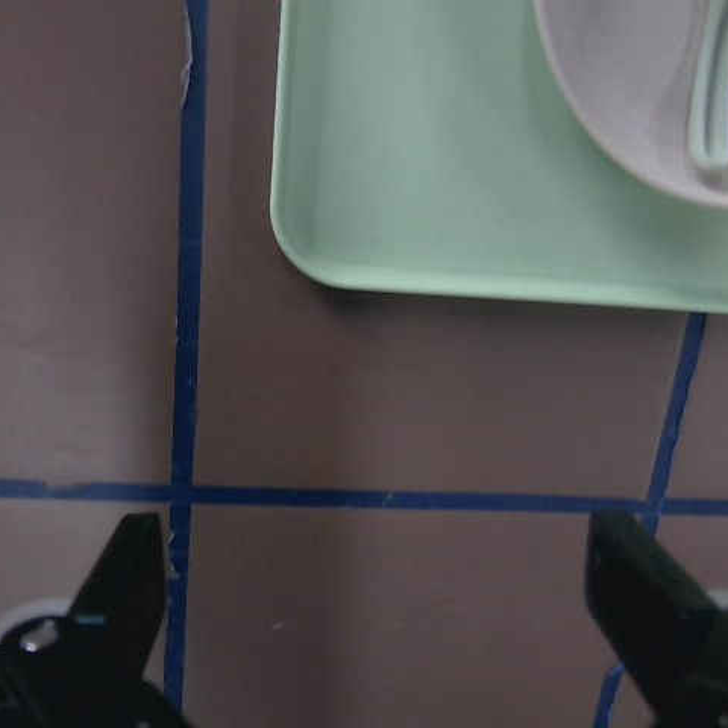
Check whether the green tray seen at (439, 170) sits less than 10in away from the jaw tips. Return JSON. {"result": true}
